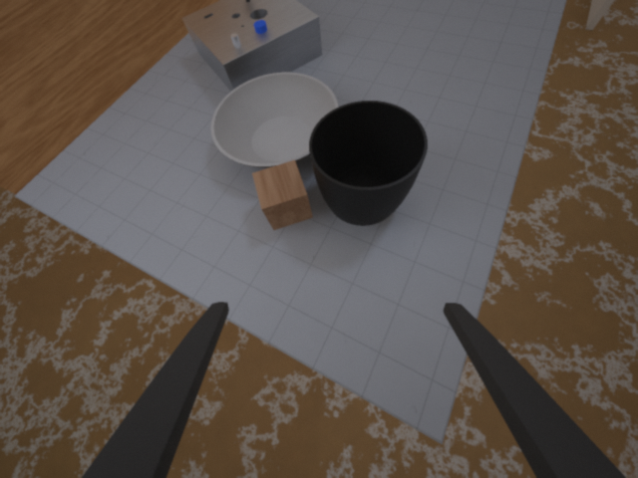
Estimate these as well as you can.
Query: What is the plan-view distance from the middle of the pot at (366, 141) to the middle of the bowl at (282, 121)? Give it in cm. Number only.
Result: 14
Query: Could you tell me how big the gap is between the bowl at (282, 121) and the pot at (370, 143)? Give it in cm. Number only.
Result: 1
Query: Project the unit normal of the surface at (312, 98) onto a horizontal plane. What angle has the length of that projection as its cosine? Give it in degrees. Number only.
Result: 43
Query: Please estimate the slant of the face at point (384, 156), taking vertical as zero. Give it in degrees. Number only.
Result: 11
